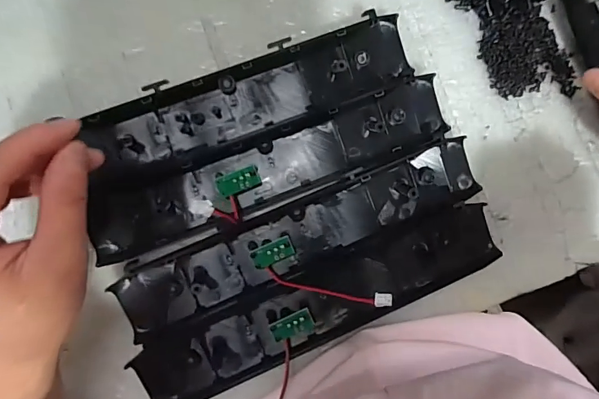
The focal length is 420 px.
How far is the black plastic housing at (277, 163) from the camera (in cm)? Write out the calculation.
Opposite edges: (89, 227), (441, 115)
True span ≈ 27.4 cm
Span in the image = √((441 - 89)² + (227 - 115)²) = 369 px
Depth = focal length · true span / span in the image = 420 · 27.4 / 369 = 31.2 cm
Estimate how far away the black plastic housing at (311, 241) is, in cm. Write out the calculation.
Opposite edges: (122, 308), (467, 159)
True span ≈ 28.2 cm
Span in the image = √((467 - 122)² + (308 - 159)²) = 376 px
Depth = focal length · true span / span in the image = 420 · 28.2 / 376 = 31.5 cm
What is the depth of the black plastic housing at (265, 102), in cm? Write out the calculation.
Opposite edges: (93, 173), (406, 58)
True span ≈ 25.1 cm
Span in the image = √((406 - 93)² + (173 - 58)²) = 333 px
Depth = focal length · true span / span in the image = 420 · 25.1 / 333 = 31.7 cm
